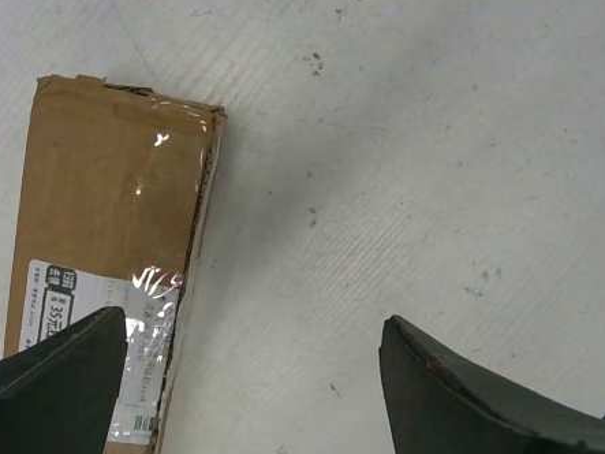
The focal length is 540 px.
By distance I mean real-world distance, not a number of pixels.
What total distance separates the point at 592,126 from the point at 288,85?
0.529 ft

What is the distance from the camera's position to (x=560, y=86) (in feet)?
0.950

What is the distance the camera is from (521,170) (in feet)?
0.969

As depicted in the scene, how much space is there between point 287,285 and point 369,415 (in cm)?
9.4

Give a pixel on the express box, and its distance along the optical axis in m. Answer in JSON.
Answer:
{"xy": [101, 257], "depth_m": 0.211}

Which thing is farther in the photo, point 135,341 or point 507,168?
point 507,168

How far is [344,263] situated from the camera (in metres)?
0.296

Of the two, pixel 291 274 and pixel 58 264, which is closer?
pixel 58 264

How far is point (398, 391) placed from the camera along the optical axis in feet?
0.419

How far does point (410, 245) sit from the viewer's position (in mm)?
298

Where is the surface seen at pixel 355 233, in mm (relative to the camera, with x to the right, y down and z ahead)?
(28, 4, 294)

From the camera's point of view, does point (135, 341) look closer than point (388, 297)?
Yes

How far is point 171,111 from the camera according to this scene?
20.4 centimetres

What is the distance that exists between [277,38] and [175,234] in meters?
0.122

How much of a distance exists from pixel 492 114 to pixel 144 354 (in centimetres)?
21.1

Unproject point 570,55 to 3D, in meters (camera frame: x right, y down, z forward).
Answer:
(0.136, -0.087, 0.287)

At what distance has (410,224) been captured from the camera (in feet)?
0.970

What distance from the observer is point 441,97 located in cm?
28.6
